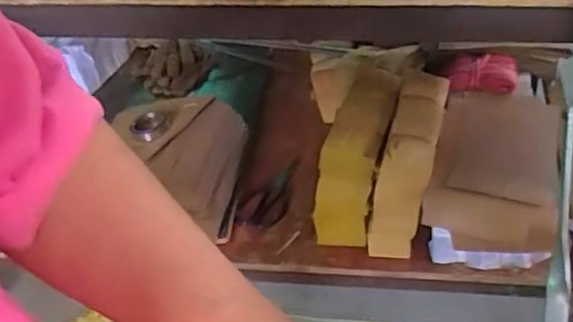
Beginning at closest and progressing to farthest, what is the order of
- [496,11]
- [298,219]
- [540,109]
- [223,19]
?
[496,11]
[223,19]
[540,109]
[298,219]

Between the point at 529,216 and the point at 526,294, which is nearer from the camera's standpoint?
the point at 529,216

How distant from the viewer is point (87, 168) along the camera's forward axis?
316 mm

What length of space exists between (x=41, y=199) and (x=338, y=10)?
499mm

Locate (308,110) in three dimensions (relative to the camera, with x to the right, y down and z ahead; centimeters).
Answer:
(5.0, -10.9, 132.6)

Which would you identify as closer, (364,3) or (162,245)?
(162,245)

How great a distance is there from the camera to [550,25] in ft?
2.25

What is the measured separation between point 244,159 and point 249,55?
31.2cm

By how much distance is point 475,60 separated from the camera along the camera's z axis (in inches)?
43.73

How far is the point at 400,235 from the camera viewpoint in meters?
1.02

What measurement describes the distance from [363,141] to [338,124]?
0.09 m

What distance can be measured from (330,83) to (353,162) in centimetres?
35.6

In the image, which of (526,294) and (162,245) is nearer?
(162,245)

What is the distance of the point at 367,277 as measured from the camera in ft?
3.46

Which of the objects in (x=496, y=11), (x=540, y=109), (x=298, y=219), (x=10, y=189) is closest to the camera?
(x=10, y=189)

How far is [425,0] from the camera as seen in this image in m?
0.70

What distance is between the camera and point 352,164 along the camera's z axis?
0.96 meters

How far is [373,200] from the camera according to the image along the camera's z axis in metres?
1.00

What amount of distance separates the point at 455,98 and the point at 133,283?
85.6 centimetres

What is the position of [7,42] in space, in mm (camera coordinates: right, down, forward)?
(-120, -52, 279)

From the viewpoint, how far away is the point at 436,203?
3.000 feet

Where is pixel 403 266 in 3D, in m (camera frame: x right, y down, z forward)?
(0.204, 0.182, 1.040)

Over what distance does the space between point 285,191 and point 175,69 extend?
0.48m
